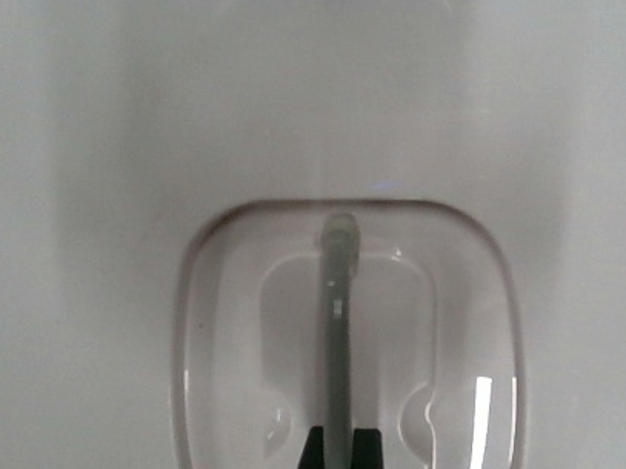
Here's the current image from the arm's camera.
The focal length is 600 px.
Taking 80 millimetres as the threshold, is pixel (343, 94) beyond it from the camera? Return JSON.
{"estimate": true}
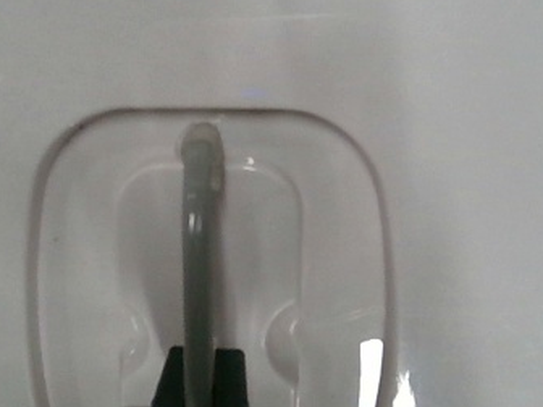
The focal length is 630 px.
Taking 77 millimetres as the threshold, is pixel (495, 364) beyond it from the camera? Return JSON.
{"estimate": true}
